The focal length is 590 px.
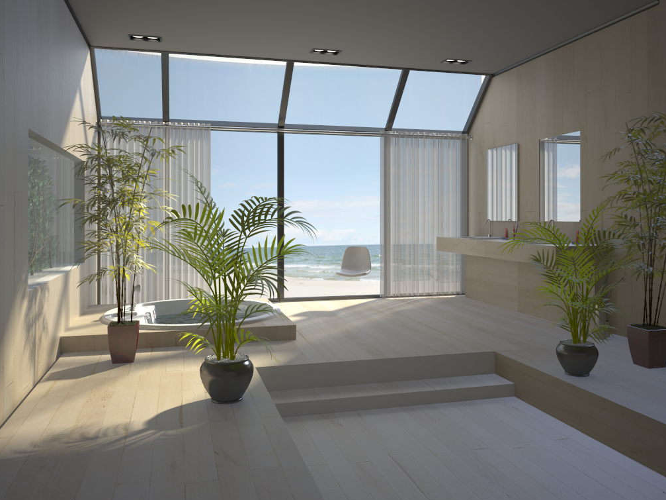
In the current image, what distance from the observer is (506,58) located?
6.28 meters

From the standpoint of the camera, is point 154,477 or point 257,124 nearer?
point 154,477

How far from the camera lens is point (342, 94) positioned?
57.0 feet

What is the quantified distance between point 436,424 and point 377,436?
43cm

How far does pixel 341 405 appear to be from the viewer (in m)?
3.95

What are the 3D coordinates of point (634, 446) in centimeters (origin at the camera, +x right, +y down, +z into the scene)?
(160, 104, 318)

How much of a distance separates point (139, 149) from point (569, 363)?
493 centimetres

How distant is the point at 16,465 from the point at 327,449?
155cm

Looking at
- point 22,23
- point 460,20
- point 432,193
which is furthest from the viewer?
point 432,193

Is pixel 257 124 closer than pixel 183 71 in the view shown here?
Yes

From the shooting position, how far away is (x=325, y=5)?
15.3 feet

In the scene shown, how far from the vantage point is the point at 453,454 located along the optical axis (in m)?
3.27

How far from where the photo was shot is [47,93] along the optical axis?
396 centimetres

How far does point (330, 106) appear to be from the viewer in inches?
684

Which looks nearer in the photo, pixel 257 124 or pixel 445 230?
pixel 257 124

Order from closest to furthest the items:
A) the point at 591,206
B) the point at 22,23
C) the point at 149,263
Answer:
the point at 22,23, the point at 591,206, the point at 149,263

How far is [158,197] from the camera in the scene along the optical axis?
6.62 m

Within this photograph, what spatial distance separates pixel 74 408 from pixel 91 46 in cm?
403

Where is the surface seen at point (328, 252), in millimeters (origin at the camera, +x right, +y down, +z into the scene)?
(-138, 73, 17608)

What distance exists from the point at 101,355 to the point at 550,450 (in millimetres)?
3150

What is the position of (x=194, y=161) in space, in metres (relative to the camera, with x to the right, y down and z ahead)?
(-1.59, -1.02, 6.67)

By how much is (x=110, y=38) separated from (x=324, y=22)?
2136 mm

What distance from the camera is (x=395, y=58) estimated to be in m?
6.28
